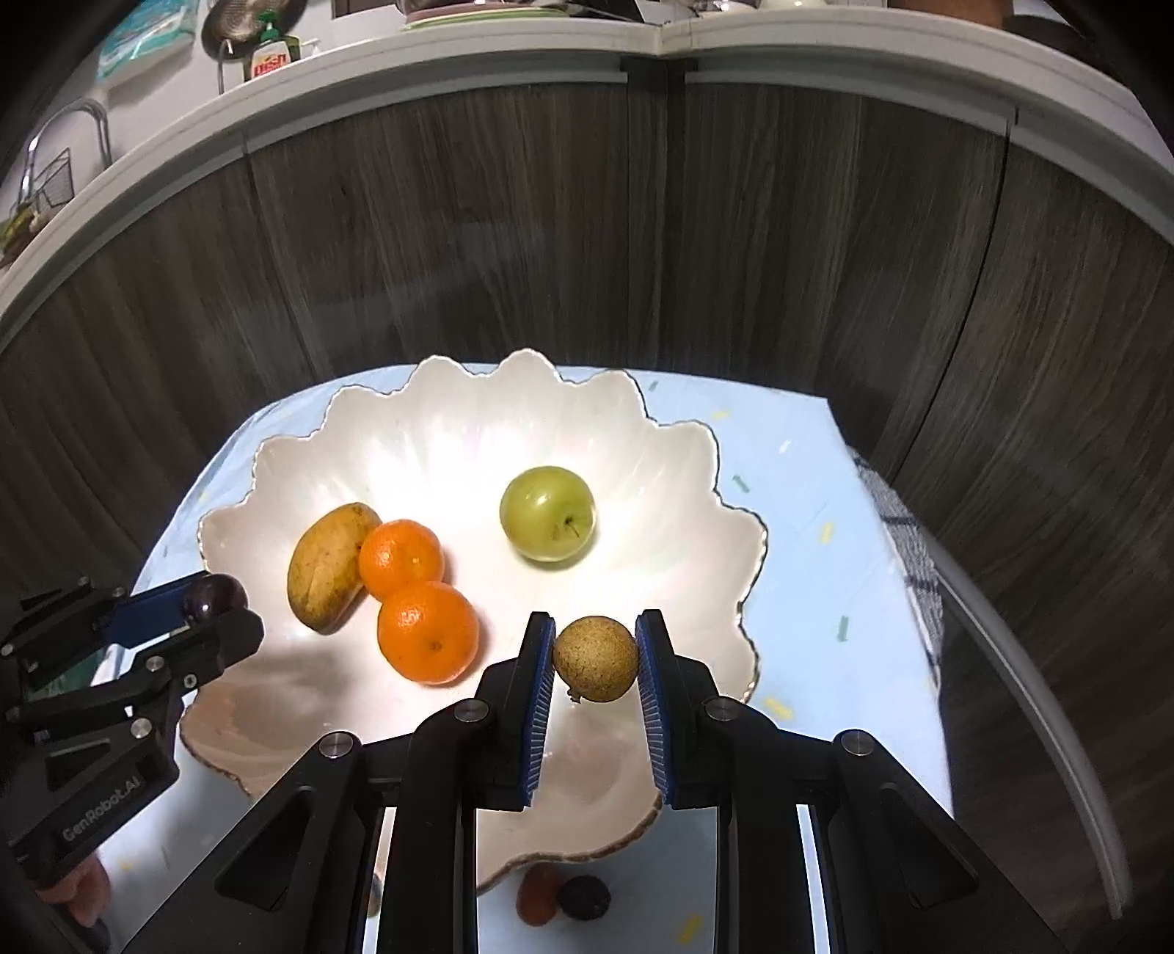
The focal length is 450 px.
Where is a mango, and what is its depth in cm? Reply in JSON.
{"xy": [327, 566], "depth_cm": 20.5}
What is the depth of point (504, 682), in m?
0.085
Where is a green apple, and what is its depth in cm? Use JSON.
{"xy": [547, 513], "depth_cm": 21.3}
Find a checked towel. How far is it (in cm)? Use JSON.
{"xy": [910, 558], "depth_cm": 23.6}
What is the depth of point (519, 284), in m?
0.469
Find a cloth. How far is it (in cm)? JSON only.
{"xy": [808, 529], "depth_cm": 25.2}
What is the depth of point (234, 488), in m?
0.292
